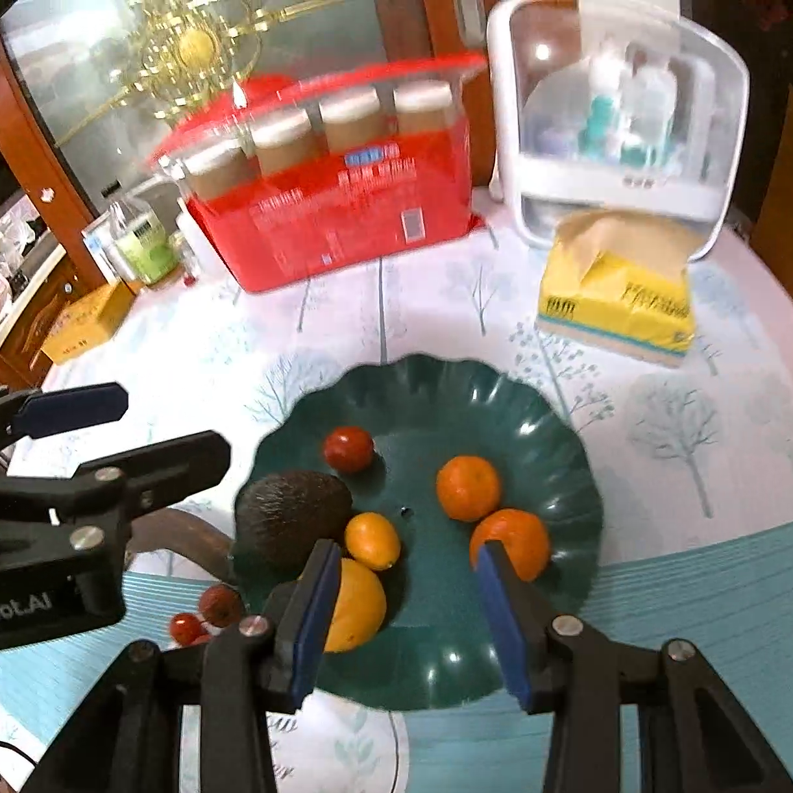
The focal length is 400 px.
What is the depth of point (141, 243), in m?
0.42
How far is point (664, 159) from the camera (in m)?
0.25
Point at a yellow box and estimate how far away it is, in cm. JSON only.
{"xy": [87, 323], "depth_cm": 43.4}
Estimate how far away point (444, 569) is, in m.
0.24
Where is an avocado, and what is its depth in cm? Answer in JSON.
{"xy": [285, 511], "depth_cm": 22.0}
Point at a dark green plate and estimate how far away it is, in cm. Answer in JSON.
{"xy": [426, 411], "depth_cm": 29.0}
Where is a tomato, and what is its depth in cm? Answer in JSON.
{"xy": [347, 446], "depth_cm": 26.3}
